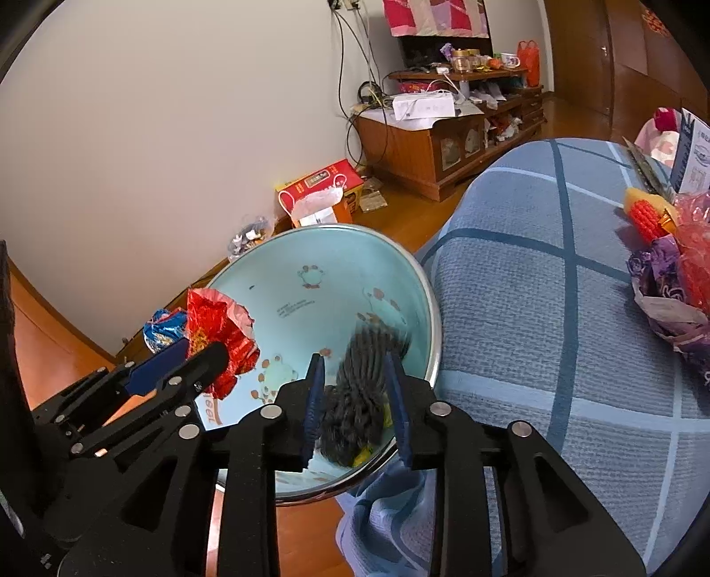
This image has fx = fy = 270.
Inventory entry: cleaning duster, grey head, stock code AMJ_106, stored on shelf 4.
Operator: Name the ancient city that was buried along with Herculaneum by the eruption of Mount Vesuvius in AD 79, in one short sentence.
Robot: The city was Pompeii.
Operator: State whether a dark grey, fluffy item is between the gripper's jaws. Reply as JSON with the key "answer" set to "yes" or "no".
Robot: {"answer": "yes"}
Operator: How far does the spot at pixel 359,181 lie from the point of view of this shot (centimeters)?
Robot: Approximately 106.6 cm
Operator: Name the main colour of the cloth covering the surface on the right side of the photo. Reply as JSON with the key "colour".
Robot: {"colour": "blue"}
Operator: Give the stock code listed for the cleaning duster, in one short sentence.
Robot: The stock code for the cleaning duster is AMJ_106.
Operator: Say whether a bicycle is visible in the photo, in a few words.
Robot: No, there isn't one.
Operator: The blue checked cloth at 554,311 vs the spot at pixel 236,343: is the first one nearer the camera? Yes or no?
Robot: Yes
